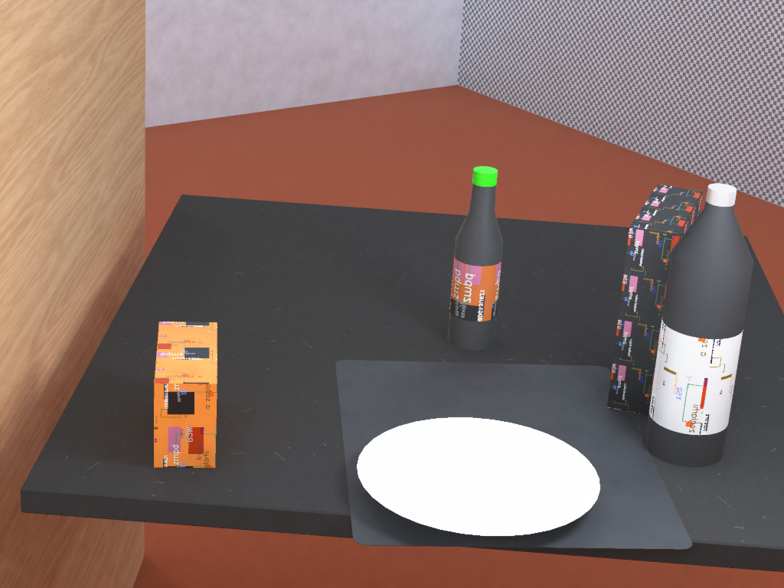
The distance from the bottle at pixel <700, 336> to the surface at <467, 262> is 0.37 meters.
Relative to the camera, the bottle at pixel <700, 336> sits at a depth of 1.68 meters.
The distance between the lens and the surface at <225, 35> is 5.24 meters.
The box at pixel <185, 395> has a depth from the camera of 1.63 meters.
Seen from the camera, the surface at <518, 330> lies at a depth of 2.06 meters.
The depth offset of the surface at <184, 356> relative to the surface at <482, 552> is -1.15 meters.
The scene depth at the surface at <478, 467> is 1.70 meters.
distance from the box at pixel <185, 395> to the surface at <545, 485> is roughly 0.39 meters
